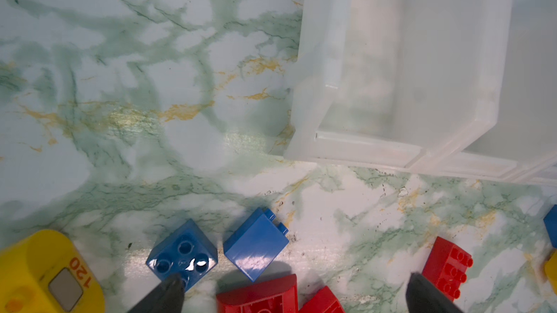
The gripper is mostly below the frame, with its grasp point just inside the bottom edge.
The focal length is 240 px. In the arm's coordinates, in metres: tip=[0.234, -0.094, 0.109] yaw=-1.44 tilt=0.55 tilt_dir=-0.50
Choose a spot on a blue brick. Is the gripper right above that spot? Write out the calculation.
Blue brick: at (258, 241)
Going straight down, the gripper lands at: (247, 216)
Offset right in the image ≈ 0.006 m
Offset up in the image ≈ -0.017 m
Image right, in the arm's axes = (cos(yaw), sin(yaw)) = (cos(-1.44), sin(-1.44)) = (0.130, -0.991)
Image up, in the arm's axes = (-sin(yaw), cos(yaw)) = (0.991, 0.130)
Move = offset right × image right + offset up × image up = 0.006 × (0.130, -0.991) + (-0.017) × (0.991, 0.130) = (-0.016, -0.008) m
Target = tip + move = (0.234, -0.094) + (-0.016, -0.008) = (0.218, -0.102) m
Length of the move = √((-0.016)² + (-0.008)²) = 0.018 m
Lined up (within 0.02 m)? 0.018 < 0.02, so yes
